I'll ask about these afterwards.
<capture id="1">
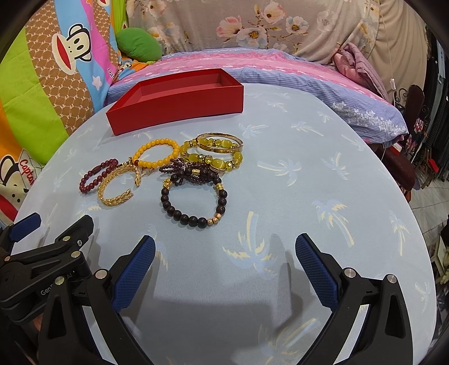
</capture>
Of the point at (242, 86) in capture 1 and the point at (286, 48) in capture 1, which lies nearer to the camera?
point at (242, 86) in capture 1
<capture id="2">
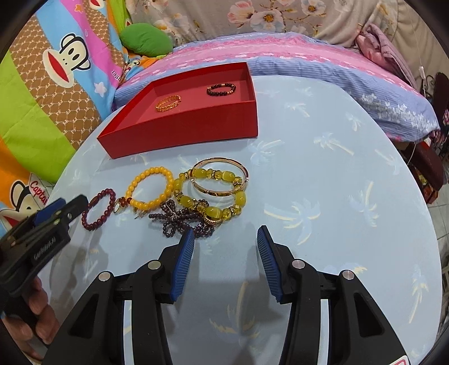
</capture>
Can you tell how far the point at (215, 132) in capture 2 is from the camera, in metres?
0.204
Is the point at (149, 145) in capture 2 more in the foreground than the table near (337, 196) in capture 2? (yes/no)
no
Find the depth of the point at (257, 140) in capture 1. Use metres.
0.223
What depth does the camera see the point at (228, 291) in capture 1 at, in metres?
0.107
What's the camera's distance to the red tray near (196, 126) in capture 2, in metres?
0.196
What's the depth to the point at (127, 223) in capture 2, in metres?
0.167
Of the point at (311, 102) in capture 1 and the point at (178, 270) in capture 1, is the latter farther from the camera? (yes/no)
no
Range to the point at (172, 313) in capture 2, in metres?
0.107
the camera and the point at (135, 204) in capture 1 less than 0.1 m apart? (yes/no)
no
